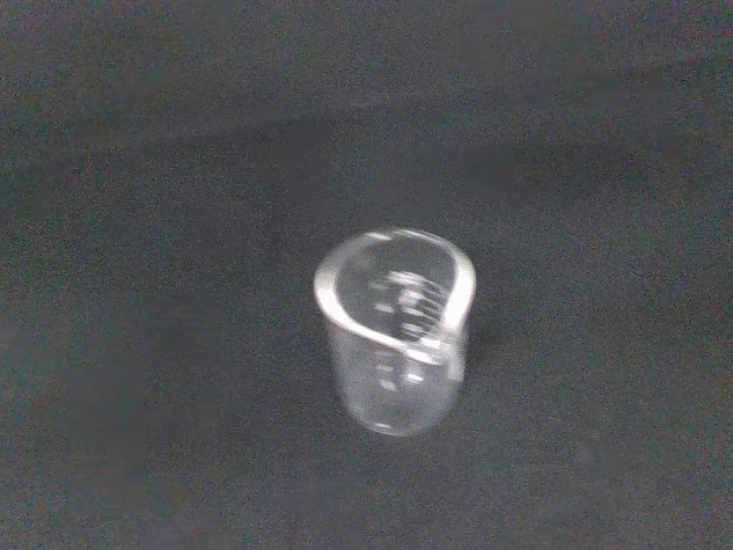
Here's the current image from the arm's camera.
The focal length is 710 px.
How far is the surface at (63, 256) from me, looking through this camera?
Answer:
About 38.4 centimetres
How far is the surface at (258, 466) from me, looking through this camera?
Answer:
About 29.7 centimetres
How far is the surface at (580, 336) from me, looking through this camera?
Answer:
About 32.8 centimetres
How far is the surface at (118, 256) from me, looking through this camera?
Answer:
About 38.1 centimetres
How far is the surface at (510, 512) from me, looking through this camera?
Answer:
About 27.7 centimetres
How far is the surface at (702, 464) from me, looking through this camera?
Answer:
About 28.4 centimetres
